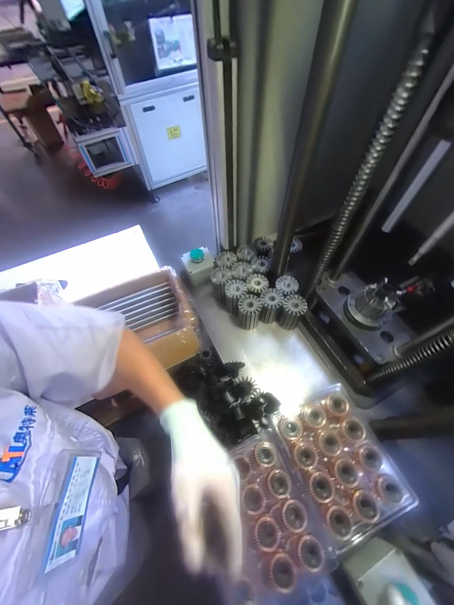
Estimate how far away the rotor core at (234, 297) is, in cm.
59.3
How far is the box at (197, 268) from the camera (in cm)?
64.9
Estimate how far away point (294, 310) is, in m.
0.539
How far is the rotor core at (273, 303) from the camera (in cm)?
58.0
